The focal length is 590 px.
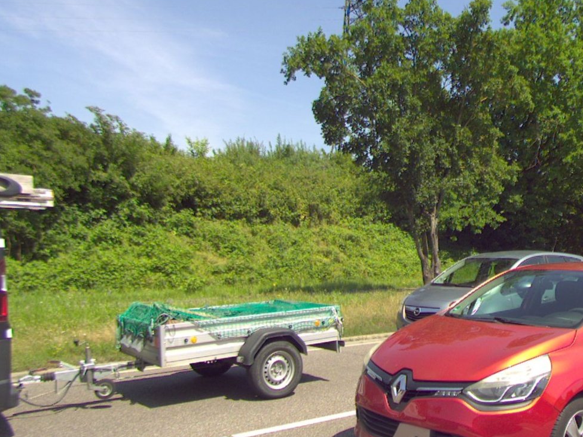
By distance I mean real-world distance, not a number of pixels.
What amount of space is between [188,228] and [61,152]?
18.0 feet

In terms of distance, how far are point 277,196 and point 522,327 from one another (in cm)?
2223

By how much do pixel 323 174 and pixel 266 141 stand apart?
4.21 metres

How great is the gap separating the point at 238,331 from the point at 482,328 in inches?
117

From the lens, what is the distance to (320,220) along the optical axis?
27.2 meters

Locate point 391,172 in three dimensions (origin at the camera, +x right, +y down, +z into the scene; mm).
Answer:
(2419, -1073, 14289)

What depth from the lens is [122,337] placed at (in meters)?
6.72

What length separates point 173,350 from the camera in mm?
5998

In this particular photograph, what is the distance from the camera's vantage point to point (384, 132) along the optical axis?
14420mm

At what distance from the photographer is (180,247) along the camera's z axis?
768 inches

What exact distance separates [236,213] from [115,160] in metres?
5.65

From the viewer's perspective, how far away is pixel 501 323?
13.3 ft

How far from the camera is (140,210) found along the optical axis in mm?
20692

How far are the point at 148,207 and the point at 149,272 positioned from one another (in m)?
4.06

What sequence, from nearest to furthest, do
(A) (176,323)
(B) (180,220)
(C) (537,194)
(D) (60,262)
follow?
1. (A) (176,323)
2. (D) (60,262)
3. (B) (180,220)
4. (C) (537,194)

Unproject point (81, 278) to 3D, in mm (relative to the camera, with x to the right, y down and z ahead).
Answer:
(-5537, 1575, 16859)

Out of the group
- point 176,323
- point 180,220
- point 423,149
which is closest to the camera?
point 176,323

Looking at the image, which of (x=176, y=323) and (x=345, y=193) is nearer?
(x=176, y=323)

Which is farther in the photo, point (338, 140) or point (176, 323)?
point (338, 140)

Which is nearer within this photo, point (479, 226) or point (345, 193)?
point (345, 193)

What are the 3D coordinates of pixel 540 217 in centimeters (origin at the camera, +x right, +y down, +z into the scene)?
(1246, -9, 2843)

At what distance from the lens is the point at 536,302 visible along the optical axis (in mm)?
5536

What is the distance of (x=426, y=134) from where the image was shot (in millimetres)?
14354
